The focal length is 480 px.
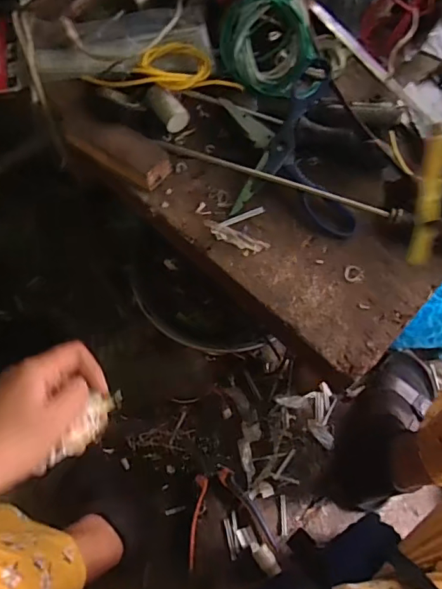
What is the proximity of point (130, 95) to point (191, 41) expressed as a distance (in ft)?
0.33

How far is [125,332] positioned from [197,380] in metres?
0.15

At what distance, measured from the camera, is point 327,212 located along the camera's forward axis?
520mm

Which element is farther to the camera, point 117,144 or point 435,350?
point 435,350

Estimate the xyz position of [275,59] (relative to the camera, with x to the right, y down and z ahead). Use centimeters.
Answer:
(6.5, -27.9, 56.2)

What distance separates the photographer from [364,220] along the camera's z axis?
20.42 inches

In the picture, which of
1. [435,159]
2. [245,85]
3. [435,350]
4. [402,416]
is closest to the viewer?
[435,159]

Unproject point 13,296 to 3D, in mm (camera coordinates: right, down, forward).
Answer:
(-363, 3, 834)

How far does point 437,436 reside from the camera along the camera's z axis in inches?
21.96

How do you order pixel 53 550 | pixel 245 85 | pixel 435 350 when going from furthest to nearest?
pixel 435 350 > pixel 245 85 > pixel 53 550

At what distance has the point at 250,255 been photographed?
510 mm

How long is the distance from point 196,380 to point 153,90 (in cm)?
44.2

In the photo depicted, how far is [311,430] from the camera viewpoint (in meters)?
0.76

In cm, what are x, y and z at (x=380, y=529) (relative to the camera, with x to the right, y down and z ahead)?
(17.9, 26.3, 54.3)

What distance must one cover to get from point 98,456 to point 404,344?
19.93 inches

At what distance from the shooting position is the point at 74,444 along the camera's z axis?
364mm

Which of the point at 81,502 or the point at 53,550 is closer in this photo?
the point at 53,550

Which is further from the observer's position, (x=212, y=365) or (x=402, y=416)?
(x=212, y=365)

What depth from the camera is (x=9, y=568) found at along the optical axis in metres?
0.43

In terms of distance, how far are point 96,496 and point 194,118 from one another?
21.82 inches

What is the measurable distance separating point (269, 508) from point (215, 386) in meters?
0.20

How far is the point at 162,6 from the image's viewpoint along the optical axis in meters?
0.58

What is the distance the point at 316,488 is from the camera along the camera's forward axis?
0.74 m
